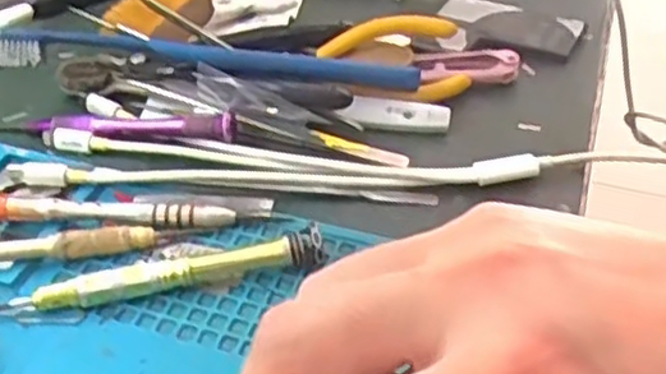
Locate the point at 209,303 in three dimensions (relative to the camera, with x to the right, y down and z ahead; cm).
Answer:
(-4.5, 4.2, 30.9)

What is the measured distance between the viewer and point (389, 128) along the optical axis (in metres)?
0.383

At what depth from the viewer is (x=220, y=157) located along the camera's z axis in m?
0.368

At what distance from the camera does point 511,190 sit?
0.352m

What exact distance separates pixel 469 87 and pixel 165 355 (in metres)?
0.200

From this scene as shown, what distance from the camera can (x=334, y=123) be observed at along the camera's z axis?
0.377 metres

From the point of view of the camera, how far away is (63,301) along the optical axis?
30.3 cm

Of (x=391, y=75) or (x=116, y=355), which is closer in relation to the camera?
(x=116, y=355)

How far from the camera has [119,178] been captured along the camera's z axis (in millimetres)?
351

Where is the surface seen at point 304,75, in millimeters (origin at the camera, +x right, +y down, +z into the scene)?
(-13, -51, 386)

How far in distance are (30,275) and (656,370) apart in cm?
22.9

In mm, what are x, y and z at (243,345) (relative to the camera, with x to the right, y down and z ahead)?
(-31, 55, 296)

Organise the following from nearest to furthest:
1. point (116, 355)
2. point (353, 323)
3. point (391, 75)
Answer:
1. point (353, 323)
2. point (116, 355)
3. point (391, 75)

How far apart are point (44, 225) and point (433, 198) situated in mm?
156

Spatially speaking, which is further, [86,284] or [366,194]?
[366,194]

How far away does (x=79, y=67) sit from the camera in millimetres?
401

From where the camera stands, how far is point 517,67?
0.413 meters

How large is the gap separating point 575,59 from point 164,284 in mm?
241

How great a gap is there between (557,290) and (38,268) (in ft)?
0.686

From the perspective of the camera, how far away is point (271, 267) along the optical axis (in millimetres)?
316

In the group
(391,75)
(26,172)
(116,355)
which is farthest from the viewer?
(391,75)

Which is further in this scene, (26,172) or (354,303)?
(26,172)

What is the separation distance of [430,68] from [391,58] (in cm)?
2.1
